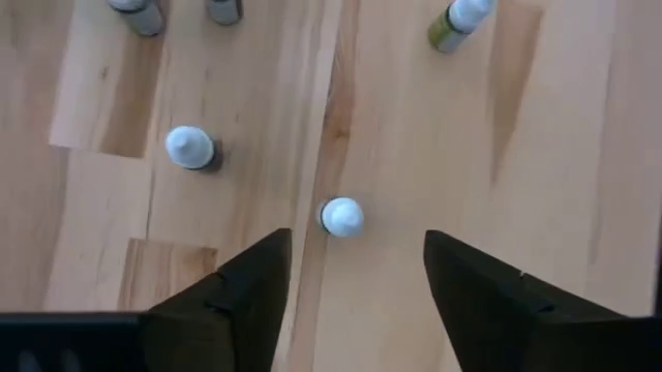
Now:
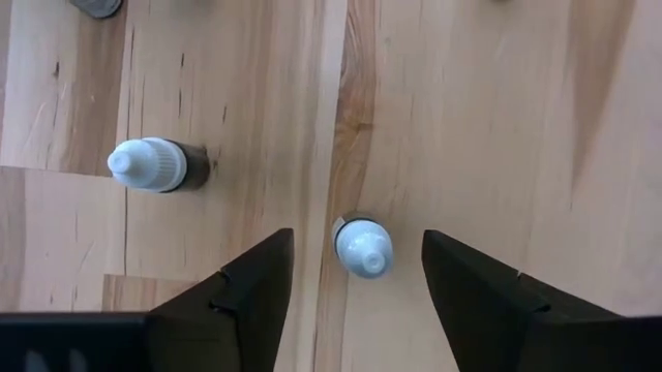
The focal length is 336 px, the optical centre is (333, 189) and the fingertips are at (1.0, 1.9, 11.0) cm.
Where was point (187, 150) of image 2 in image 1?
[213, 140]
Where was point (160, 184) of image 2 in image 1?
[197, 161]
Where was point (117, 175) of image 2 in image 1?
[172, 150]
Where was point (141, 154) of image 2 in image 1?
[192, 136]
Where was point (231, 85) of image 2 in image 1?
[244, 95]
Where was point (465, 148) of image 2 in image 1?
[416, 155]
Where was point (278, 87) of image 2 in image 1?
[280, 99]
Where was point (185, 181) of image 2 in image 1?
[211, 162]
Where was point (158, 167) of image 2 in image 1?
[199, 148]
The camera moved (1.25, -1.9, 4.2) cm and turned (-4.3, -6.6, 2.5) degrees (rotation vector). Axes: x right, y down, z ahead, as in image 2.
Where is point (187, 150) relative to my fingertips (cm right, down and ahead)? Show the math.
Match in image 1: (213, 140)
Lens distortion: small
With the camera's turn undone = (213, 140) rotated by (4.3, 6.6, -2.5) degrees = (251, 120)
Disparity in x = 251 - 187 = 64 px
Pixels from centre = 251 - 333 = -82 px
Depth = (focal length * move right - pixels from centre * move ahead) / disparity = (336 * 1.25 - (-82) * 4.2) / 64 = (420 - (-344.4)) / 64 = 764.4 / 64 = 11.9 cm
Right of the camera = (x - centre x) * depth / focal length = (187 - 333) * 11.9 / 336 = -5.2 cm
Down from the camera = (y - centre y) * depth / focal length = (150 - 189) * 11.9 / 336 = -1.4 cm
Offset = (right, down, depth) - fingertips = (-5.2, -1.4, 11.9) - (1.0, 1.9, 11.0) = (-6.2, -3.3, 0.9) cm
Is that point where the fingertips would close? no
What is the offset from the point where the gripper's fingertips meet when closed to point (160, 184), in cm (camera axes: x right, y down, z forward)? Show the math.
Match in image 1: (197, 161)
Lens distortion: small
With the camera's turn undone = (197, 161) rotated by (4.3, 6.6, -2.5) degrees = (238, 142)
Disparity in x = 238 - 160 = 78 px
Pixels from centre = 238 - 333 = -95 px
Depth = (focal length * move right - pixels from centre * move ahead) / disparity = (336 * 1.25 - (-95) * 4.2) / 78 = (420 - (-399)) / 78 = 819 / 78 = 10.5 cm
Right of the camera = (x - centre x) * depth / focal length = (160 - 333) * 10.5 / 336 = -5.4 cm
Down from the camera = (y - centre y) * depth / focal length = (184 - 189) * 10.5 / 336 = -0.2 cm
Offset = (right, down, depth) - fingertips = (-5.4, -0.2, 10.5) - (1.0, 1.9, 11.0) = (-6.4, -2.1, -0.5) cm
Is that point where the fingertips would close? no
